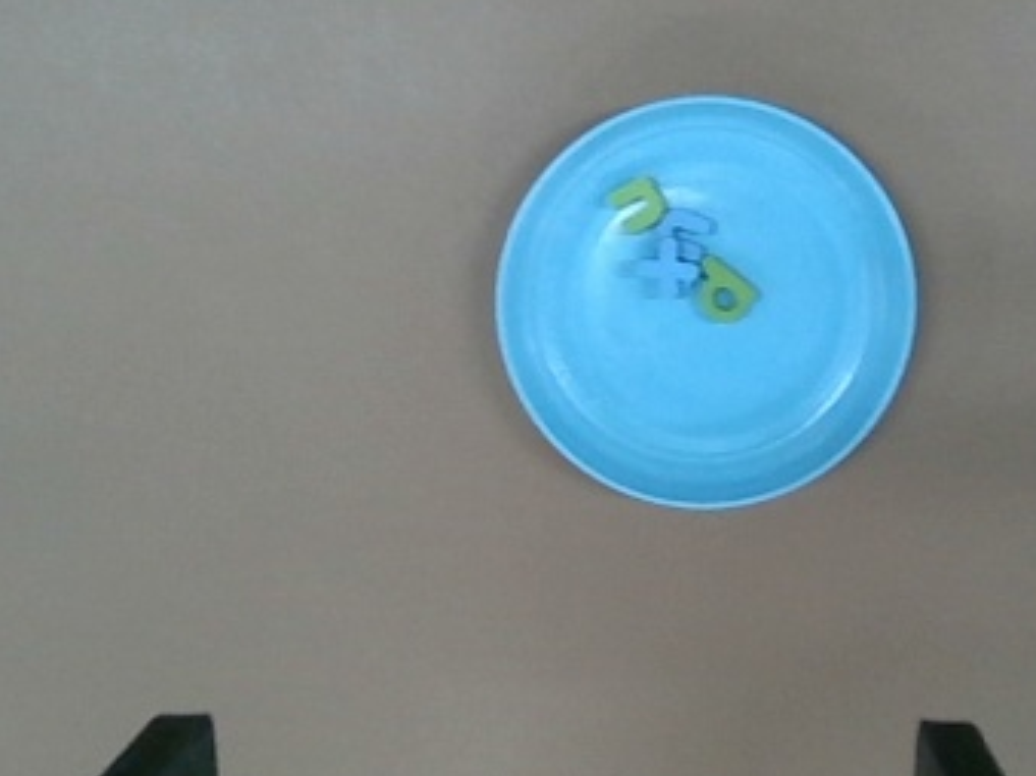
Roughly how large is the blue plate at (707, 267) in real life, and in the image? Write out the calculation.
Actual size ≈ 20.0 cm
Opposite edges: (560, 449), (853, 156)
Size in the image = √((853 - 560)² + (449 - 156)²) = 414 px
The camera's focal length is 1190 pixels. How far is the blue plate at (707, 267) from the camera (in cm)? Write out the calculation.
Depth = focal length × actual size / size in the image = 1190 × 20.0 / 414 = 57.5 cm
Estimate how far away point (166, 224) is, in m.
0.590
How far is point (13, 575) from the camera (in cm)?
62.5
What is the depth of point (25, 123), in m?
0.582
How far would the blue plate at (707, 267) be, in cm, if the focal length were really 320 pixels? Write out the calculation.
Depth = focal length × actual size / size in the image = 320 × 20.0 / 414 = 15.5 cm
